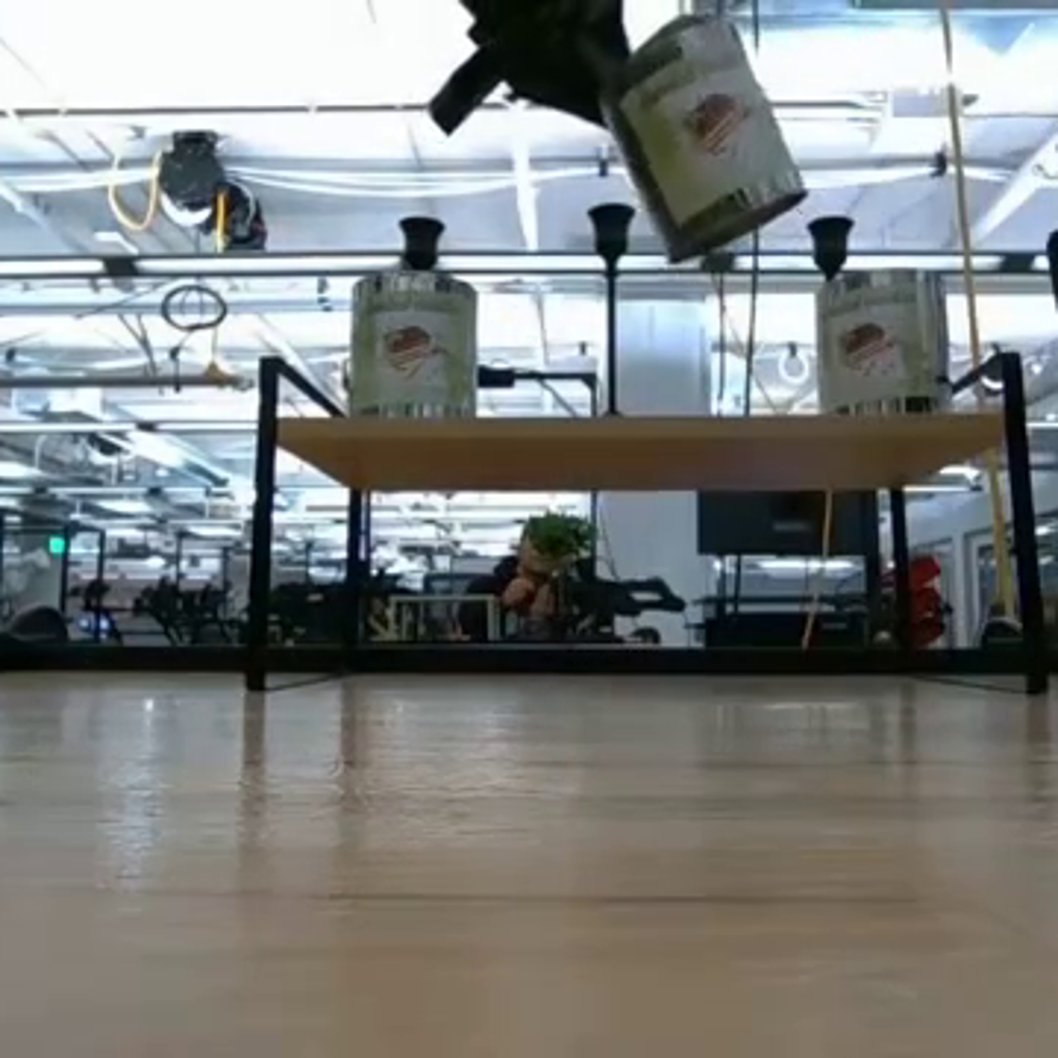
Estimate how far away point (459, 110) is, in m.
0.529
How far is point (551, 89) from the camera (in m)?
0.495
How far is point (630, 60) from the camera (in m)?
0.495
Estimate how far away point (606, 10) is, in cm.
48.3
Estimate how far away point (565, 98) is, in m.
0.499
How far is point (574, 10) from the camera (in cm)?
46.4
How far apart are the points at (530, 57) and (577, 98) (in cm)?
3.1
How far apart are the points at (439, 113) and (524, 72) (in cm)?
6.3
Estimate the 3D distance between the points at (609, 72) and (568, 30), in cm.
3.4
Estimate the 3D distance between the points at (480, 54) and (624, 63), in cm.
8.6
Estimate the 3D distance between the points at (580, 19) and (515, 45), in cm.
5.0
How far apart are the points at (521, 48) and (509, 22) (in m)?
0.024
